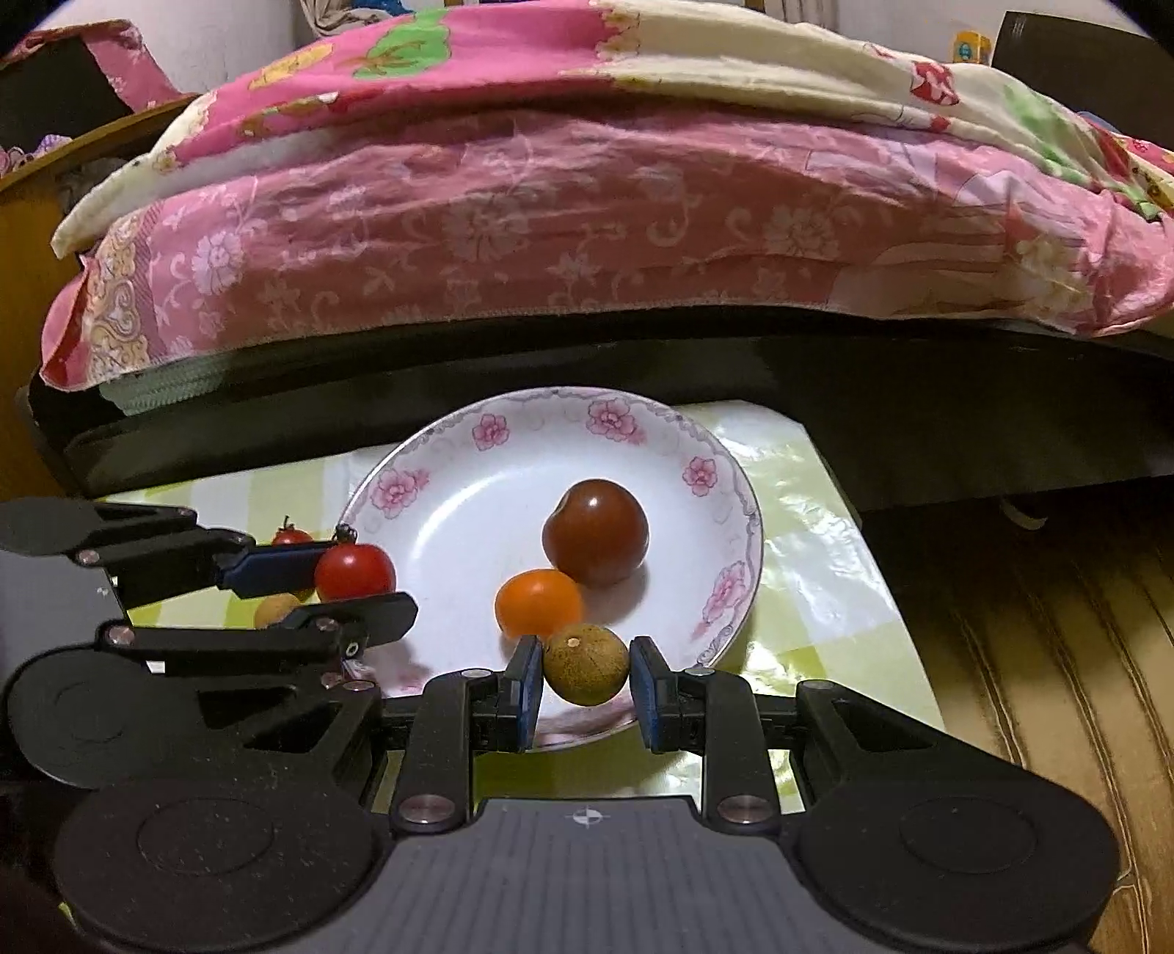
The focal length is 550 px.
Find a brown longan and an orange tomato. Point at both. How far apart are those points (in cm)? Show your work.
Brown longan: pixel (585, 665), depth ≈ 13.5 cm
Orange tomato: pixel (538, 604), depth ≈ 19.8 cm
Difference in the image plane ≈ 1.9 cm
Depth difference = 19.8 − 13.5 = 6.3 cm
Distance = √(difference in the image plane² + depth difference²) = √(1.9² + 6.3²) = 6.6 cm
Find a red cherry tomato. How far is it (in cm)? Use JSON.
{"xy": [354, 571], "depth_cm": 17.7}
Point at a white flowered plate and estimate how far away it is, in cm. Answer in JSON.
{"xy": [470, 507], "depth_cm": 26.2}
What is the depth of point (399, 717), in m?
0.088
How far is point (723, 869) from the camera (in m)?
0.046
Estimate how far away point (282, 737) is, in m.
0.070
